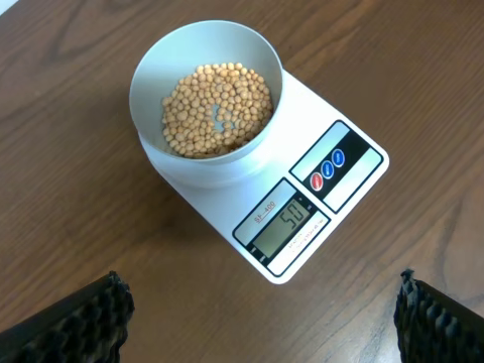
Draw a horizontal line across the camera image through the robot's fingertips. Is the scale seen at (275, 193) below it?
No.
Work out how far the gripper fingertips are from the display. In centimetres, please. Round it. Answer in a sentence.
That's about 19 cm.
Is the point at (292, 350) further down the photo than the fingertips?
Yes.
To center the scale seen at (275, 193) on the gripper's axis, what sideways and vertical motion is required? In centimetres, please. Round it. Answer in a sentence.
Move 1 cm to the right and 6 cm down.
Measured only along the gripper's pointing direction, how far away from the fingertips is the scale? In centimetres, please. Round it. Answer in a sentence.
I'd say 18 cm.
